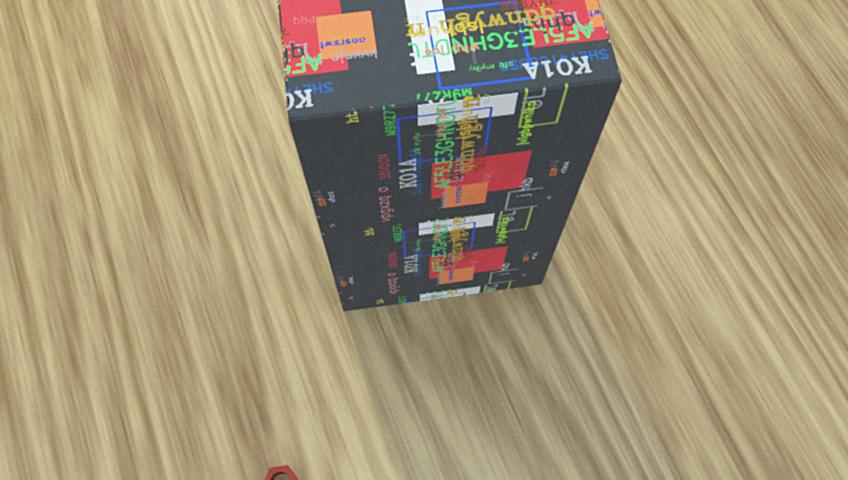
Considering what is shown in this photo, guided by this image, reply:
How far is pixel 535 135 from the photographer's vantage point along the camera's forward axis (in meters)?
0.24

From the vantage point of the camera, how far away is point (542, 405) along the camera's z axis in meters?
0.35

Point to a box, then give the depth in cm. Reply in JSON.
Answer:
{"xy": [444, 136], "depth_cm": 23.7}

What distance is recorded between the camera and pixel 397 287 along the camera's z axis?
0.35m

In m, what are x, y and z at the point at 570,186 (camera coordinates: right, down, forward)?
(0.051, -0.019, 0.281)

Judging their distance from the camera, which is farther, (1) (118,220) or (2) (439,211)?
(1) (118,220)

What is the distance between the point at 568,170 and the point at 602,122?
1.17 inches

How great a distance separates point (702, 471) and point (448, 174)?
7.20 inches

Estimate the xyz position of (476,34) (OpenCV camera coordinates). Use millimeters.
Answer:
(15, -59, 228)

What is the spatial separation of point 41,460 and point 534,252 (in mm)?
228

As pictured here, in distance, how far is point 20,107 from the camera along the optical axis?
41.3cm

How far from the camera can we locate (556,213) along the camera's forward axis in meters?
0.30

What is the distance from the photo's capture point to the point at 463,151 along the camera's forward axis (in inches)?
9.73

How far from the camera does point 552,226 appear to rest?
31.2 cm

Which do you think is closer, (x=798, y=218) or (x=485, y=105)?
(x=485, y=105)

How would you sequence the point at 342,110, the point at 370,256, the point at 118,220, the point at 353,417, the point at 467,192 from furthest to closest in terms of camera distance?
the point at 118,220, the point at 353,417, the point at 370,256, the point at 467,192, the point at 342,110

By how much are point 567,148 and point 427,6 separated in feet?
0.21

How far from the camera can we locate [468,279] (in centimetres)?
35.4
